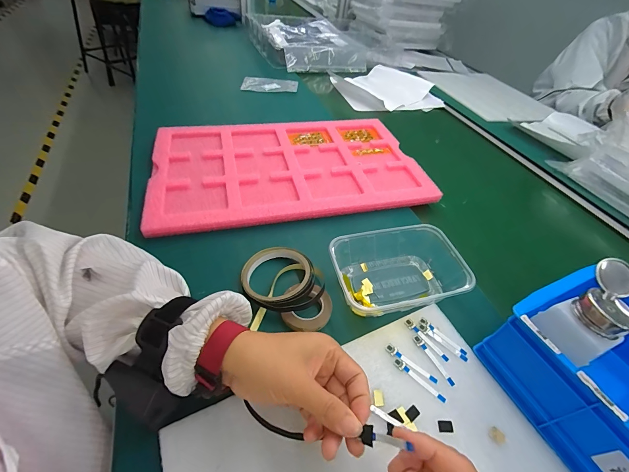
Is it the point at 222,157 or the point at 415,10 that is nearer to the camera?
the point at 222,157

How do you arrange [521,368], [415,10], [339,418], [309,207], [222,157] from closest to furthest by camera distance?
[339,418], [521,368], [309,207], [222,157], [415,10]

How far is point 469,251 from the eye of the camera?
56.2cm

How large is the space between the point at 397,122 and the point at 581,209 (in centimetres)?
46.1

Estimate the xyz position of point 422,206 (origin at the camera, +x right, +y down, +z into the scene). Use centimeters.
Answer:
(20.0, -5.4, 55.7)

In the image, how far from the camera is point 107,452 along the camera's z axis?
0.29 metres

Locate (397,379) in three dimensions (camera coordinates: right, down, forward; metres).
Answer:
(0.089, 0.152, 0.324)

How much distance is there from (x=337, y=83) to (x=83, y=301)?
89.1cm

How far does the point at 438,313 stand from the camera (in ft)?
1.25

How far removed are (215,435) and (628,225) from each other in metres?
0.81

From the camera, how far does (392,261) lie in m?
0.45

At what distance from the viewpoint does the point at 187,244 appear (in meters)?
0.45

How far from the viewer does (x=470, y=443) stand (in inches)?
11.40

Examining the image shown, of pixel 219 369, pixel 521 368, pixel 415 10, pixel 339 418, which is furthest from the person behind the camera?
pixel 415 10

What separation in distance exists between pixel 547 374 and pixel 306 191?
385 mm

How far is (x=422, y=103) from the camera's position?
90.3 centimetres

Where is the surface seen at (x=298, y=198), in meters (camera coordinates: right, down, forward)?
(-0.027, -0.063, 0.497)

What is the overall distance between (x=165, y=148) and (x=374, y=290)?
1.497ft

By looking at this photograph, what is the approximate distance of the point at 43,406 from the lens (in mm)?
252

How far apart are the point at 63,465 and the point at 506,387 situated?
420 millimetres

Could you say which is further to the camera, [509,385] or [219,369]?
[509,385]

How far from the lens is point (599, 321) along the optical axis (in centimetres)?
26.3
